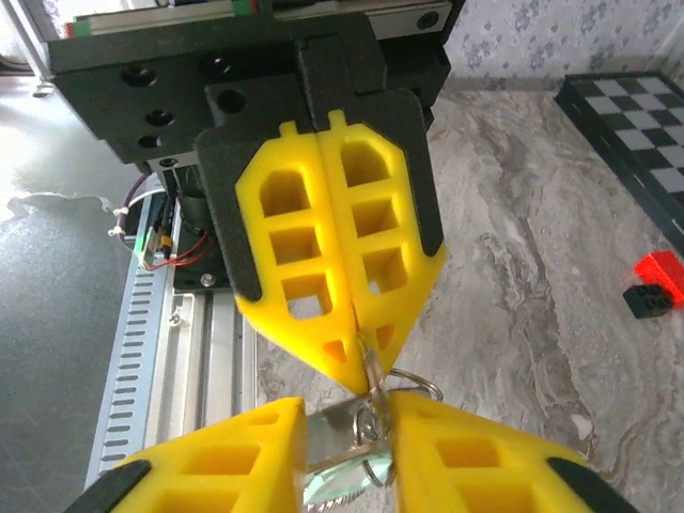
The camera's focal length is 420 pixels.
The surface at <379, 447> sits 4 inches from the camera.
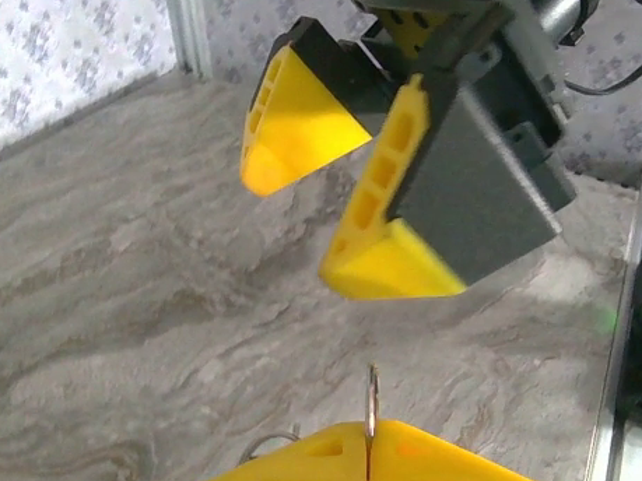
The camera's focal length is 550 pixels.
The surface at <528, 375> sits 17 inches from the camera.
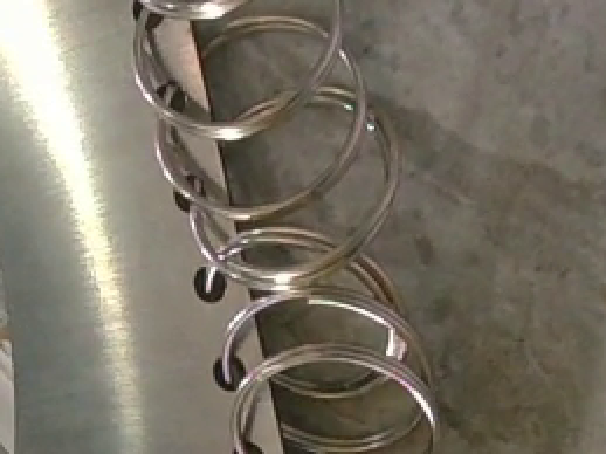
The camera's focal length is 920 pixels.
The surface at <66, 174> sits 4 inches from the camera.
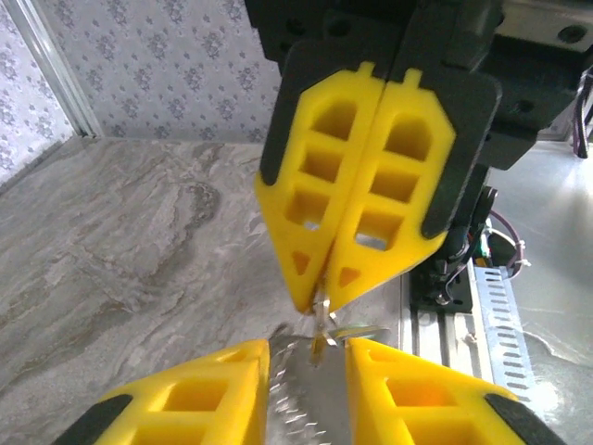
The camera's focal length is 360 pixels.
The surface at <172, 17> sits 26 inches from the camera.
